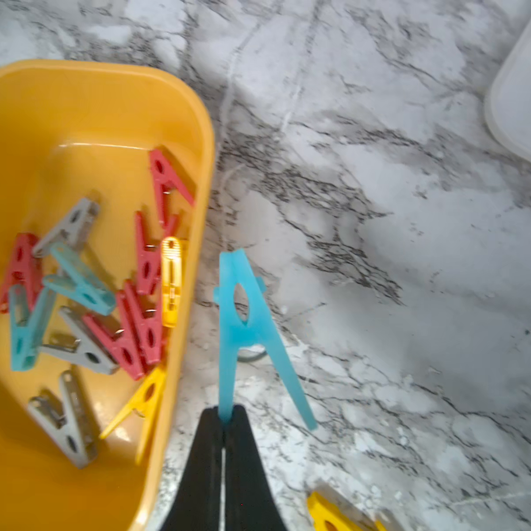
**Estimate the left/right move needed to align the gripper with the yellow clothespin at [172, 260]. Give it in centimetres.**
3.4 centimetres left.

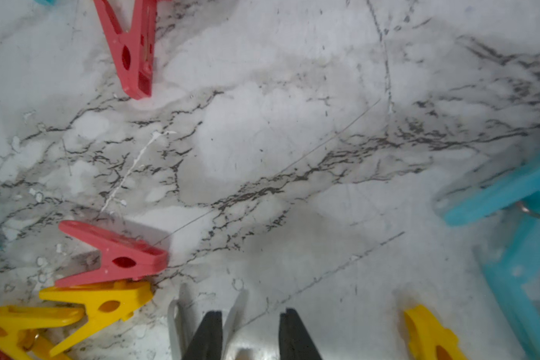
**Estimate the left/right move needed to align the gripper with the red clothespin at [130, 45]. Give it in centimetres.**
5.8 centimetres left.

